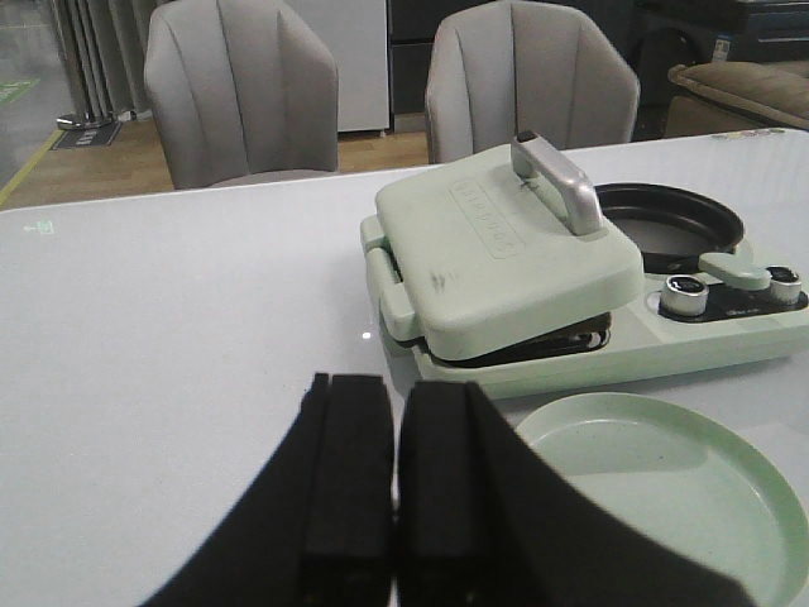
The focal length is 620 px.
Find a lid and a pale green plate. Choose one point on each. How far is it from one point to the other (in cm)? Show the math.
Lid: at (507, 258), depth ≈ 46.4 cm
Pale green plate: at (661, 467), depth ≈ 42.9 cm
Difference across the image ≈ 17.5 cm
Depth difference = 46.4 - 42.9 = 3.5 cm
Straight-line distance = sqrt(difference across the image^2 + depth difference^2) = sqrt(17.5^2 + 3.5^2) = 17.8 cm
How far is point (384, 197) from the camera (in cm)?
60.1
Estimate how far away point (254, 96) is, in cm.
167.8
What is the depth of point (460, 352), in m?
0.431
